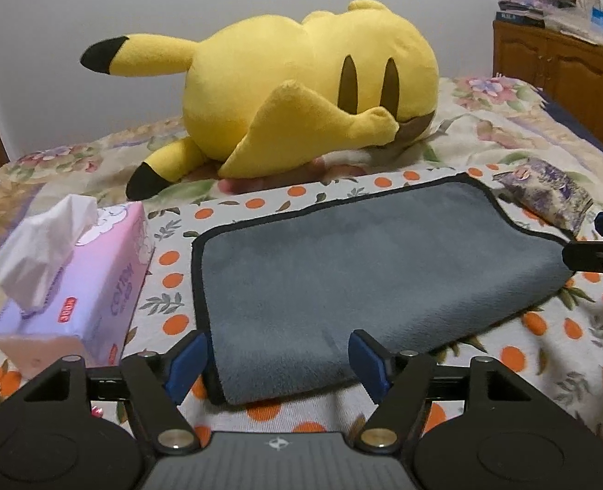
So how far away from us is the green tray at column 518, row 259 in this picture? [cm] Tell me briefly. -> I can't tell, because I don't see any green tray.
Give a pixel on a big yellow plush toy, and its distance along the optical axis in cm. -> column 291, row 90, 33.5 cm
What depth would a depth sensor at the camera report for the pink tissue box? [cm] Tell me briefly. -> Maybe 19.2 cm.
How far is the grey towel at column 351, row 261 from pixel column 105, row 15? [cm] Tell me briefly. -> Estimated: 151.8 cm.
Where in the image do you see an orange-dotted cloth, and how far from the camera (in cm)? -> column 554, row 353, 18.8 cm
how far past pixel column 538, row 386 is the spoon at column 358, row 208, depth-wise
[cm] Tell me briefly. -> I don't see a spoon.
